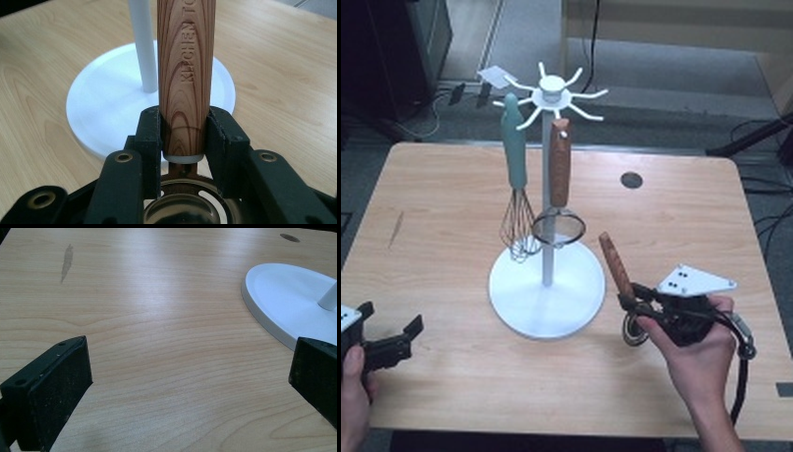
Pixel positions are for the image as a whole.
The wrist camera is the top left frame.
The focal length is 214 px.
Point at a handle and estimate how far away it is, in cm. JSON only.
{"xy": [186, 74], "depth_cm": 9.0}
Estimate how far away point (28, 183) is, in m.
0.209
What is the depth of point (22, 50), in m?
0.351
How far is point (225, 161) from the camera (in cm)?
7.6
